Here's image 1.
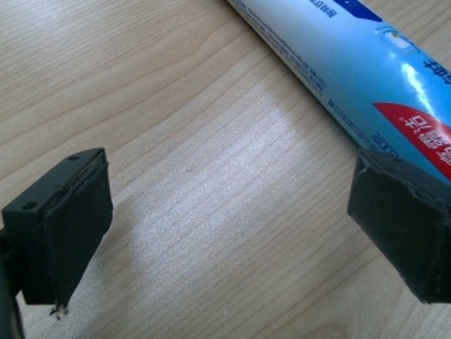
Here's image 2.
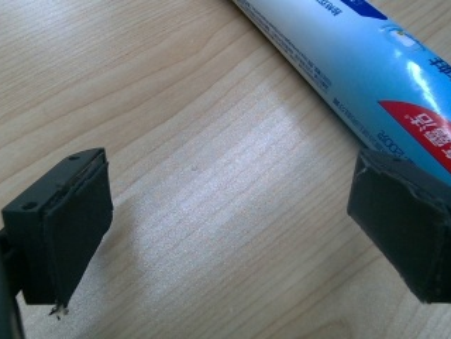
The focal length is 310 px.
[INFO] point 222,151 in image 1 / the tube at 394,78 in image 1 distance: 6.7 centimetres.
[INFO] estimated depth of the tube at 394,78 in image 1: 10.8 centimetres.
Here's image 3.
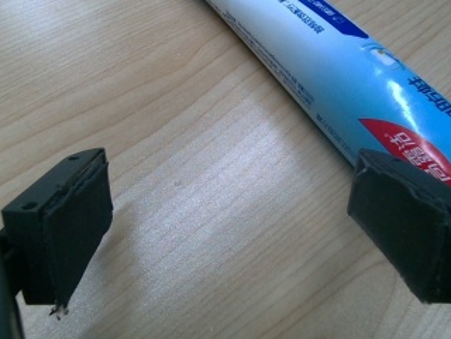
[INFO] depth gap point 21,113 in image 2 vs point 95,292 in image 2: 2.6 centimetres.
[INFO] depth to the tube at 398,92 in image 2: 10.7 centimetres.
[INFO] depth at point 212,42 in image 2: 15.3 centimetres.
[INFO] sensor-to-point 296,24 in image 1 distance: 12.8 centimetres.
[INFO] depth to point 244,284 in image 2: 10.6 centimetres.
